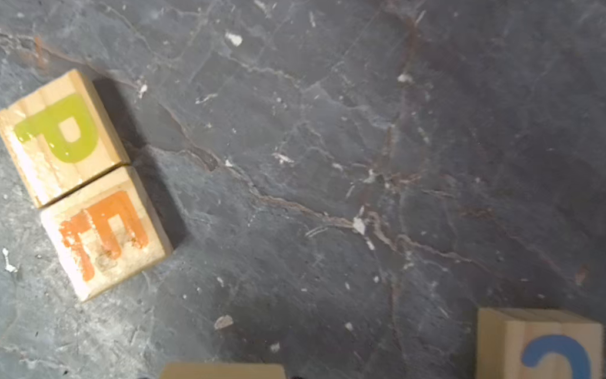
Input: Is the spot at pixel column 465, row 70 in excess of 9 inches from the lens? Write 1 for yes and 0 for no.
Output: 0
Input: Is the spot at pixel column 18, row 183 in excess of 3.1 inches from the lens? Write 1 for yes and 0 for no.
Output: 1
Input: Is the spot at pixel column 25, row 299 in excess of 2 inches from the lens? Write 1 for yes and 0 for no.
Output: 1
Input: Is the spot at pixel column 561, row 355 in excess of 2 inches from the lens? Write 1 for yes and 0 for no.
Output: 1
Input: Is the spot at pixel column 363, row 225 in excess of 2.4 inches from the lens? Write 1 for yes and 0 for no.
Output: 1
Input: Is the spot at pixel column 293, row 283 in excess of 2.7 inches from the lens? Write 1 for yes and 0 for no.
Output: 1
